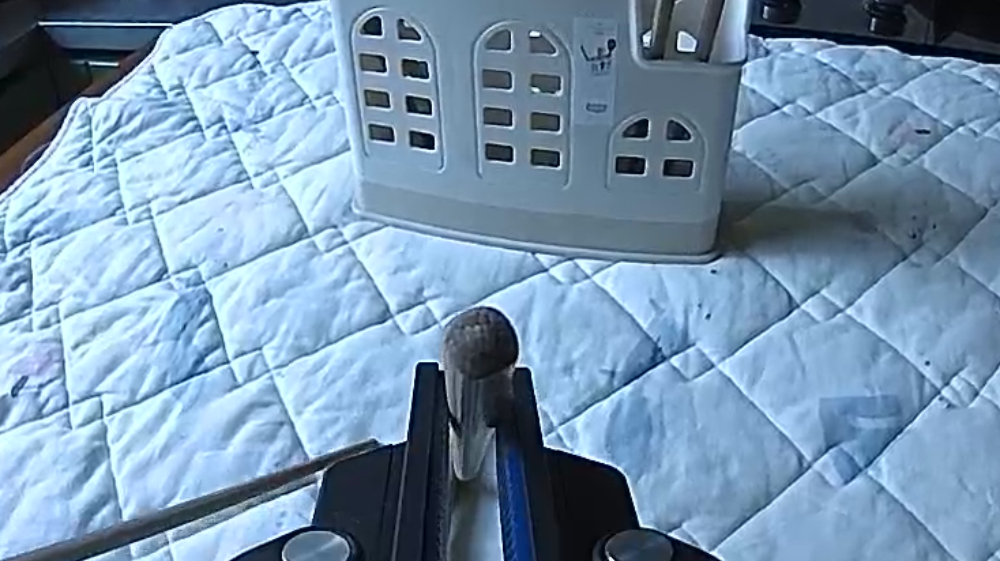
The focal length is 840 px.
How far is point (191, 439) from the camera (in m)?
0.32
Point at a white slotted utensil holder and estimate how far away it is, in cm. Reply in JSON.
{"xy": [504, 100], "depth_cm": 37.8}
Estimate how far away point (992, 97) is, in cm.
52.4
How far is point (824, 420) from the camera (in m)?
0.31
